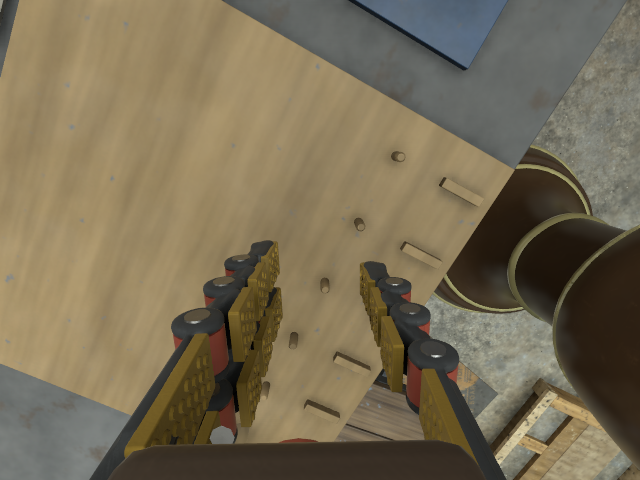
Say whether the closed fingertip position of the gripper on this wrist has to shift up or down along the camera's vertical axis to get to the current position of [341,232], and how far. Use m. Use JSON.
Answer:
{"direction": "up", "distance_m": 0.033}

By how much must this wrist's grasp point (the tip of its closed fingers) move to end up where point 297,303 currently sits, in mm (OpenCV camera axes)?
(-20, 30, 141)

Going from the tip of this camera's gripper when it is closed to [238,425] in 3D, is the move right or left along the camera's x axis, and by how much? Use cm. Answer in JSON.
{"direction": "left", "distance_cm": 8.0}

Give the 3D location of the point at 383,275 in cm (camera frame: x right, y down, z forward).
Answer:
(3.0, 1.7, 16.5)

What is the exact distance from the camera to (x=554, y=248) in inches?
26.28

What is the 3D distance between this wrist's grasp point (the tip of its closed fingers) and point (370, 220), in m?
0.134

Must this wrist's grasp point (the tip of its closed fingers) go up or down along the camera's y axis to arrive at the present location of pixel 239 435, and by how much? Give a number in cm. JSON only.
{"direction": "down", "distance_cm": 16.0}

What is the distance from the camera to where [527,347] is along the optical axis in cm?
131.7

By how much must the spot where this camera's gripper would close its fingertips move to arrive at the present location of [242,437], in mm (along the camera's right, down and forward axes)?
(-74, 161, 163)

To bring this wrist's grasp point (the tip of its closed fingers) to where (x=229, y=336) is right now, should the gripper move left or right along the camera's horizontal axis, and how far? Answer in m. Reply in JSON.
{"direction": "left", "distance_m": 0.030}

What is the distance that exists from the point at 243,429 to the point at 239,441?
0.57 inches

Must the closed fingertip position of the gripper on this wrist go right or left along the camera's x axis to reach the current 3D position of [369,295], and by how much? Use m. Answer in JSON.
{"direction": "right", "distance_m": 0.023}

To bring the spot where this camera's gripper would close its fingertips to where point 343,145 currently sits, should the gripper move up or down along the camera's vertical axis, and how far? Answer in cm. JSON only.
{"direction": "up", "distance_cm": 10.1}

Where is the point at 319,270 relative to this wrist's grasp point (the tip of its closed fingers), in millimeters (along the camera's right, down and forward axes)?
(0, 0, 132)

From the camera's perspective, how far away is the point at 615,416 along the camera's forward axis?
41.6 cm

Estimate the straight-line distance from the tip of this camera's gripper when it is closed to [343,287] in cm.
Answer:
13.9

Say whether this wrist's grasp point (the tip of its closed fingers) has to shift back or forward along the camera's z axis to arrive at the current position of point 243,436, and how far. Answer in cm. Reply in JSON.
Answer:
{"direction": "forward", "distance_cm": 16.5}

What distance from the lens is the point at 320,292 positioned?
1.000ft
